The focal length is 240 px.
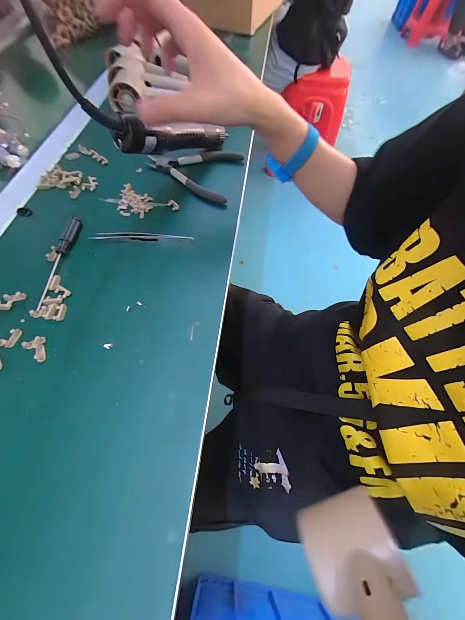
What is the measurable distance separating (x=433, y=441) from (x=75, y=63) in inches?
42.16

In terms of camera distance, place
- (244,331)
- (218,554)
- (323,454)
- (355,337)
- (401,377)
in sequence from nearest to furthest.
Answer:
(401,377) → (323,454) → (355,337) → (244,331) → (218,554)

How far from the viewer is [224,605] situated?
0.558 metres

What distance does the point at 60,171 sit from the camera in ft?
1.163

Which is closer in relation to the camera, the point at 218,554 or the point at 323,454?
the point at 323,454

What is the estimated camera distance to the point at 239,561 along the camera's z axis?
69.5 cm

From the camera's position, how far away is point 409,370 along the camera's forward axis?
8.77 inches

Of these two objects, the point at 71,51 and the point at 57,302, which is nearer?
the point at 57,302

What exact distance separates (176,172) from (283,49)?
1.176 meters

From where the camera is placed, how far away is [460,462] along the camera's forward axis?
0.628 feet

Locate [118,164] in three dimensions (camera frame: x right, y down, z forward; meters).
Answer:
(-0.177, -0.225, 0.366)

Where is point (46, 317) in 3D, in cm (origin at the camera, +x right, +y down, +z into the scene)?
(-20.1, 0.8, 25.4)

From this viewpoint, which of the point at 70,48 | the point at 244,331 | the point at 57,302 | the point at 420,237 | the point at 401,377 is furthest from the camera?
the point at 70,48

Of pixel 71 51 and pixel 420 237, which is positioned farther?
pixel 71 51

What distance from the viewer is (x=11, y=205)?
31.9 cm

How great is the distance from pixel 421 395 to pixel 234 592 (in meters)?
0.781

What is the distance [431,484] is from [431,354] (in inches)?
4.40

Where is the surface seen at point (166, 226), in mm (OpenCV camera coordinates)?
(-89, -112, 317)

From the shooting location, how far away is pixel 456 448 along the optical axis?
19.4cm

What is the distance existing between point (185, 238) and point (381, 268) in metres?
0.228

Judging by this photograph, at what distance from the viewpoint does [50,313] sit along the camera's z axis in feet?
0.839

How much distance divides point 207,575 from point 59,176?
3.281 ft

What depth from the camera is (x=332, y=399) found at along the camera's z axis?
31.2 centimetres
